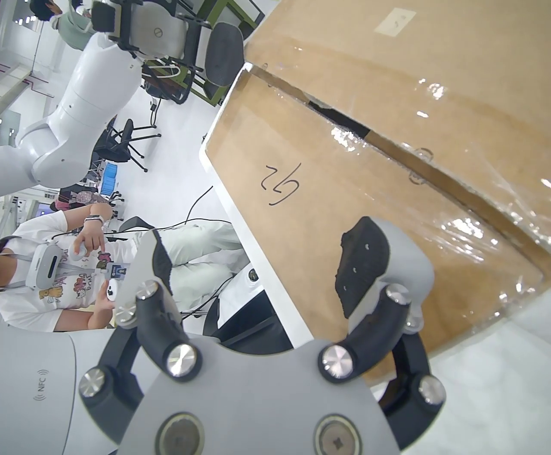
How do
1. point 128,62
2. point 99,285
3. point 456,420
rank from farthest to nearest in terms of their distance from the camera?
point 99,285, point 128,62, point 456,420

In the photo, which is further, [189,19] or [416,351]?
[189,19]

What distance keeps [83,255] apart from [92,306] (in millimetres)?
188

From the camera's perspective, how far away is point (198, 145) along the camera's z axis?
1968mm

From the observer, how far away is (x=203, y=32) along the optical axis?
0.209 meters

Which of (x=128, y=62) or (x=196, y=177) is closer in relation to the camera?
(x=128, y=62)

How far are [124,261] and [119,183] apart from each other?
3.555 metres

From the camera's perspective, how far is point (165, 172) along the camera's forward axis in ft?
7.815

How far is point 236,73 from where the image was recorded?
8.90 inches

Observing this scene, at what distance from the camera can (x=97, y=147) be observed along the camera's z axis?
2413 mm

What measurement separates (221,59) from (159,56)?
7.3 cm

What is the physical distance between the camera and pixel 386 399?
6.0 cm

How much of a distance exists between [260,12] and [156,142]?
2039 millimetres

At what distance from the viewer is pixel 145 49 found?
0.693ft

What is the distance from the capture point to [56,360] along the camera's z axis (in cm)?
25.5

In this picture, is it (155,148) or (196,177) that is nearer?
(196,177)

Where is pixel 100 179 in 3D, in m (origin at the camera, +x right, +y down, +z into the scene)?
(-2.963, -0.702, 3.515)

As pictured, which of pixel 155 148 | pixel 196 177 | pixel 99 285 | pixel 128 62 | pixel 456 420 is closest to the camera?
pixel 456 420

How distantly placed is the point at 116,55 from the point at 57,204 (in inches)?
148.29

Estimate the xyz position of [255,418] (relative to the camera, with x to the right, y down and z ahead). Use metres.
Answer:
(-0.003, 0.048, 0.046)

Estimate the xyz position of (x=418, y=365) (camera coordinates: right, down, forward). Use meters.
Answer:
(0.050, 0.048, 0.062)

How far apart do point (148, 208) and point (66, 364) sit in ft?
8.620

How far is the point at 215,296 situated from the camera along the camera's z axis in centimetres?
88.8
